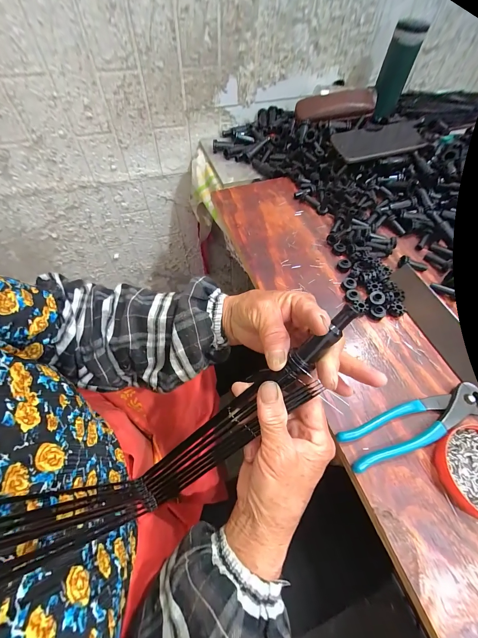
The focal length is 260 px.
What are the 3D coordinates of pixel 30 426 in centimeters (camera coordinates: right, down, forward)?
(-13.7, 7.0, 17.3)

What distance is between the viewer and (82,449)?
0.676 feet

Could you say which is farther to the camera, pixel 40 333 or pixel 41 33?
pixel 41 33

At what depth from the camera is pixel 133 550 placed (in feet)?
0.82

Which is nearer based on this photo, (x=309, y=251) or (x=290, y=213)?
(x=309, y=251)

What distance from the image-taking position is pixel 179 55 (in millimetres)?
518

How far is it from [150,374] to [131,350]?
4.8cm

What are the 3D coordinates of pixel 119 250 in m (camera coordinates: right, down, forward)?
(-0.369, -0.211, 0.820)

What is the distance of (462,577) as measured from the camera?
0.21 m

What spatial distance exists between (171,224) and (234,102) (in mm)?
348

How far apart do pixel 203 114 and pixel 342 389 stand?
671 mm

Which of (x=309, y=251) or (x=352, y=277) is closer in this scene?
(x=352, y=277)

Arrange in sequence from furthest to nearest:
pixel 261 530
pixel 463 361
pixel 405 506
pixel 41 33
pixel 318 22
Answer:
pixel 318 22, pixel 41 33, pixel 463 361, pixel 405 506, pixel 261 530

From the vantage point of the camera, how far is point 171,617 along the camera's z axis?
0.19 metres

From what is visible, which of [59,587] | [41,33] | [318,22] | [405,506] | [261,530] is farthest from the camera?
[318,22]

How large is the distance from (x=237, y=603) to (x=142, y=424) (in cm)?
27.1

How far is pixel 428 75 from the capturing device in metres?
0.70

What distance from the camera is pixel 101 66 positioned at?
0.49 m

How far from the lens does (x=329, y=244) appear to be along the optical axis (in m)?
0.42

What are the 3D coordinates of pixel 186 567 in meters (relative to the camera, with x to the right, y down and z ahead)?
(-0.040, 0.189, 0.201)

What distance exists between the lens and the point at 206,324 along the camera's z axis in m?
0.28

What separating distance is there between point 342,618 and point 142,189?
4.354 feet

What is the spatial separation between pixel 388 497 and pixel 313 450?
0.310ft
